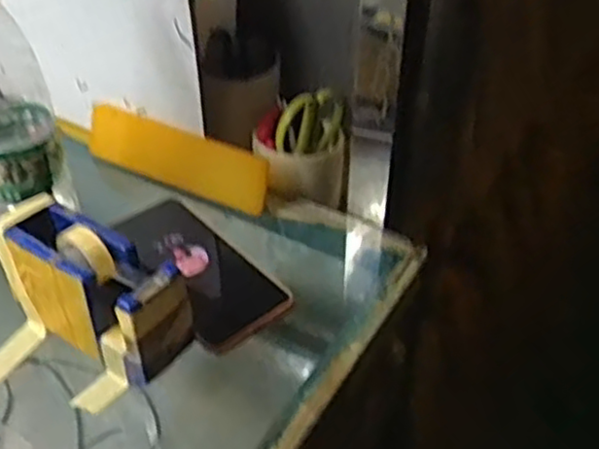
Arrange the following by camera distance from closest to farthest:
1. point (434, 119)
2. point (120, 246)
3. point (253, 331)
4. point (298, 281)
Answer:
point (120, 246) → point (253, 331) → point (434, 119) → point (298, 281)

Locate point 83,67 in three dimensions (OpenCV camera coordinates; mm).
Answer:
(-203, -147, 679)

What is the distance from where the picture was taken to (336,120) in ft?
2.211

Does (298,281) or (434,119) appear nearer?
(434,119)

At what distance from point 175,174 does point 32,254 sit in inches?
8.56

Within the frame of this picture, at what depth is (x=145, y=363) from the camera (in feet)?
1.494

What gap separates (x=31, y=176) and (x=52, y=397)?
0.261m

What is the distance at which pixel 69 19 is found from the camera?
25.71 inches

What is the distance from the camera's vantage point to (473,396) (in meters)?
1.056

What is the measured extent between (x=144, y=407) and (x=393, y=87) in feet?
1.231

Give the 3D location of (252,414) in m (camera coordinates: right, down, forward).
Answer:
(-0.045, 0.181, 0.680)

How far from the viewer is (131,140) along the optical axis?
0.669 m

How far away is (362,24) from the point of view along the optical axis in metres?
0.518

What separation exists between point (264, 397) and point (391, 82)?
1.100ft

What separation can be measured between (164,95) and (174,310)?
0.800 feet

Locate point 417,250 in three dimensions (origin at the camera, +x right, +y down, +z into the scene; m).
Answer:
(0.098, 0.021, 0.586)

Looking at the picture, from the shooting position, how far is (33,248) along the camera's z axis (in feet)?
1.518

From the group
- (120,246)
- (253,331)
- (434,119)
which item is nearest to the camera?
(120,246)

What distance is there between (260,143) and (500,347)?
0.554 metres

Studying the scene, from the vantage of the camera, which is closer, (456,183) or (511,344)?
(456,183)

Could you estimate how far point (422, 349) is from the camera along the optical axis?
3.455 feet

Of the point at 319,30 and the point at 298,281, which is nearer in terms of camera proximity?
the point at 319,30

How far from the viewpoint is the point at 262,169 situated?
0.606m
